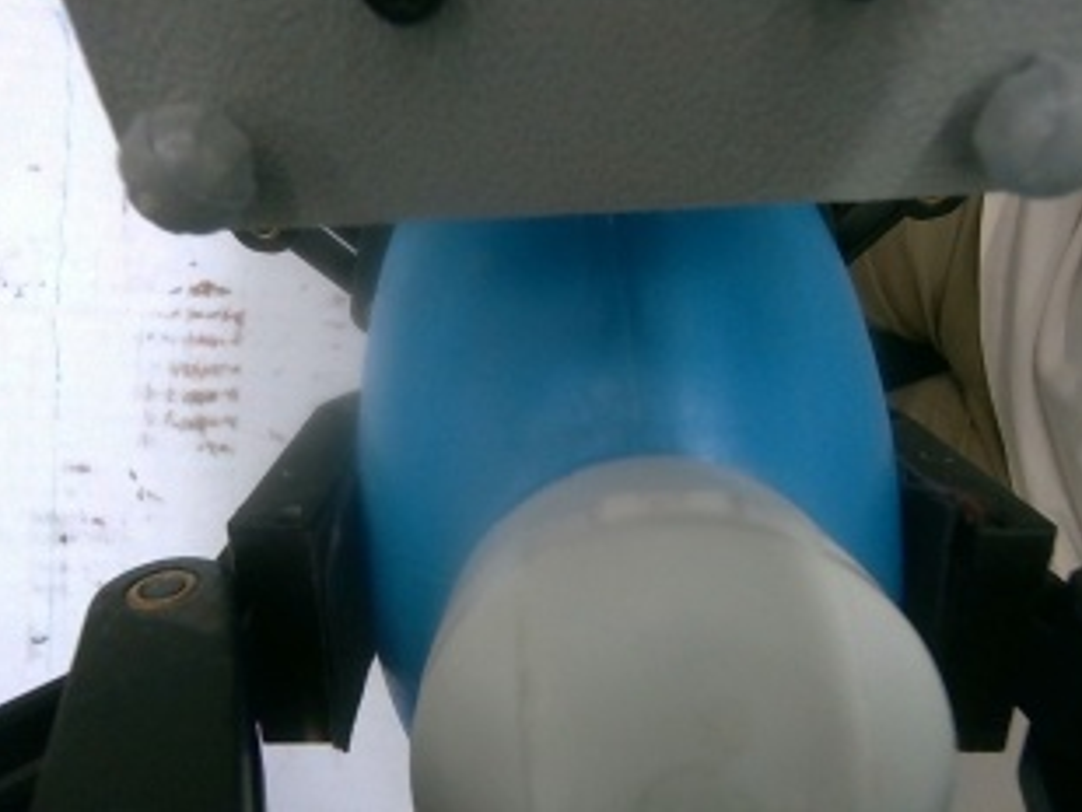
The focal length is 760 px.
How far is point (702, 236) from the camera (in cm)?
7.4
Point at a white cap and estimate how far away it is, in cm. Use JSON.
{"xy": [681, 656], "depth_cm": 5.2}
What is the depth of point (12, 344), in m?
0.32
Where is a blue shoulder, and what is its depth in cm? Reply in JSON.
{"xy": [628, 376], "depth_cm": 7.0}
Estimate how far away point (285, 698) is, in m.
0.08
